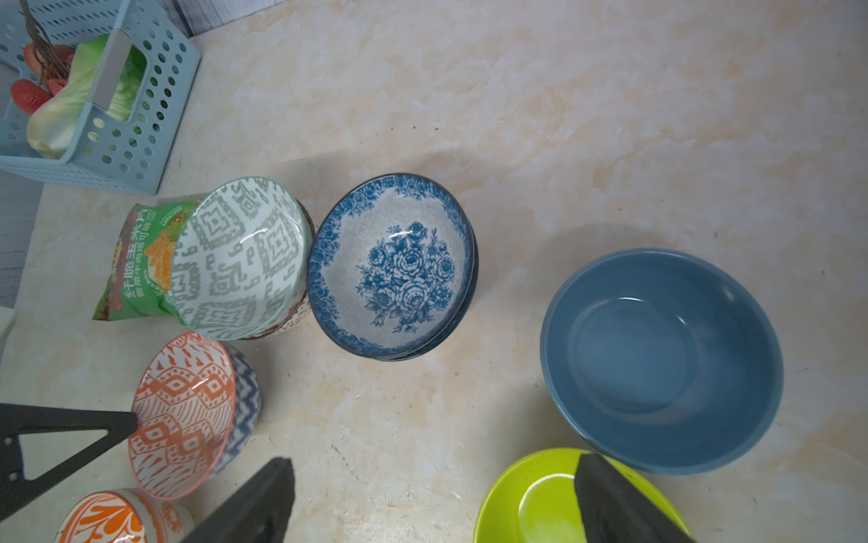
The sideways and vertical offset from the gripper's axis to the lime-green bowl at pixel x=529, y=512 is 6.4 centimetres to the right and 12.6 centimetres down.
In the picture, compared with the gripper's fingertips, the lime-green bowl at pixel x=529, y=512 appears lower.
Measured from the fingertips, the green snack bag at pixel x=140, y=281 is 34.9 centimetres away.
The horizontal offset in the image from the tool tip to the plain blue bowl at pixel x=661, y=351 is 14.9 centimetres to the right.
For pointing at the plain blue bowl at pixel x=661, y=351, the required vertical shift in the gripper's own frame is down.
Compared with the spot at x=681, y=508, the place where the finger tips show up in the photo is higher.
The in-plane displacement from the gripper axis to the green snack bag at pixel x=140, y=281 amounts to 28.3 centimetres to the left and 4.2 centimetres down.
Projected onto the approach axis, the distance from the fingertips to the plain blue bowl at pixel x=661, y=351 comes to 9.8 centimetres.
